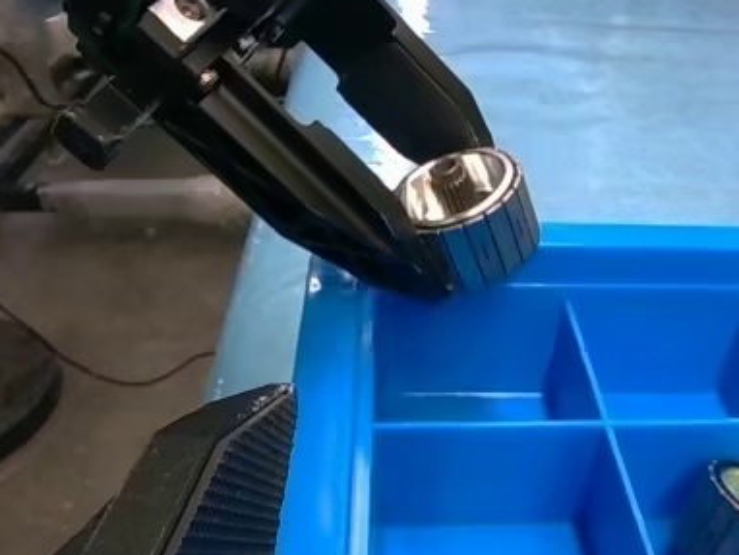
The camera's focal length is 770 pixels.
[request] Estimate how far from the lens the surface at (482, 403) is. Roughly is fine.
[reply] ~22 cm.
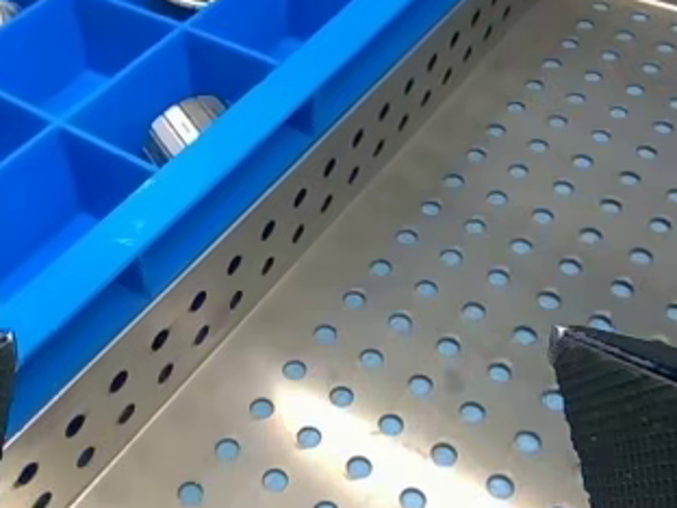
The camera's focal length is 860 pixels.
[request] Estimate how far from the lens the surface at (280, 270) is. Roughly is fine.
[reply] ~26 cm.
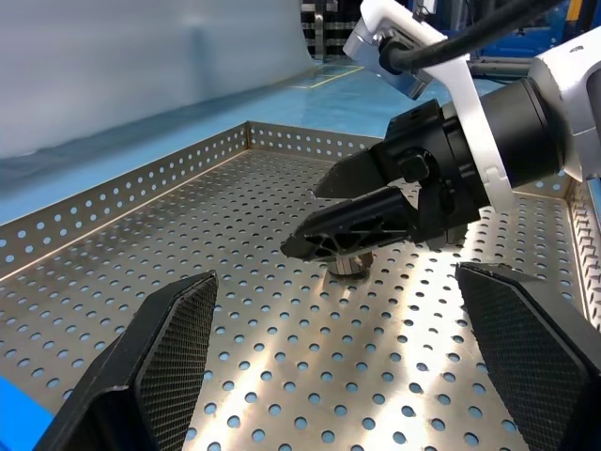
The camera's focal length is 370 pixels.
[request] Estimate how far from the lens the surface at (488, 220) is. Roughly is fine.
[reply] ~34 cm.
